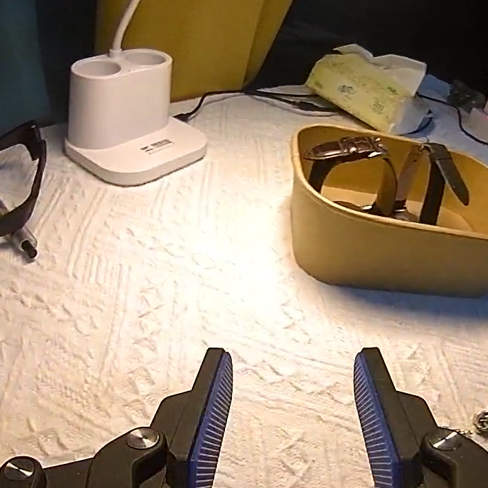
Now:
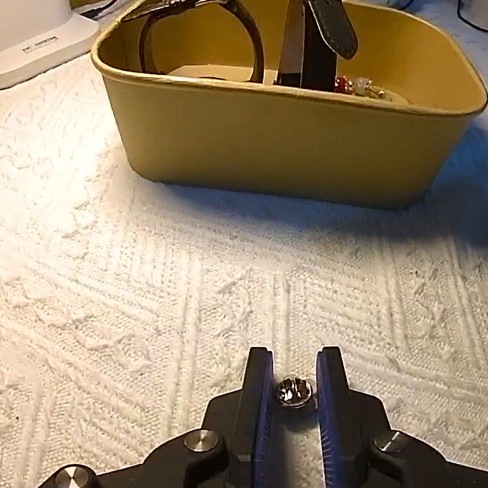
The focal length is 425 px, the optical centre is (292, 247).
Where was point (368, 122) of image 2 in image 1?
[485, 248]
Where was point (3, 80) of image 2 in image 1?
[133, 177]
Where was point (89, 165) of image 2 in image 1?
[271, 269]
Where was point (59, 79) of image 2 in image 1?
[191, 185]
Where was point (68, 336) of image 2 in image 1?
[327, 398]
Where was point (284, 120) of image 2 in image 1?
[441, 247]
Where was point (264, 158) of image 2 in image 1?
[417, 270]
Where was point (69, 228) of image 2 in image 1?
[286, 321]
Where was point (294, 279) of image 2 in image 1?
[444, 347]
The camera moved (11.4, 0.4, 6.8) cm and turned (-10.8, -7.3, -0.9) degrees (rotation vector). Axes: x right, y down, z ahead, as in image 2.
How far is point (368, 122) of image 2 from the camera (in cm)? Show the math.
In image 1: (485, 248)
Lens distortion: too large to triangulate
Estimated depth ≈ 14.1 cm
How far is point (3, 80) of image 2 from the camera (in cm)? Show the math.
In image 1: (133, 177)
Lens distortion: too large to triangulate
Estimated depth ≈ 21.2 cm
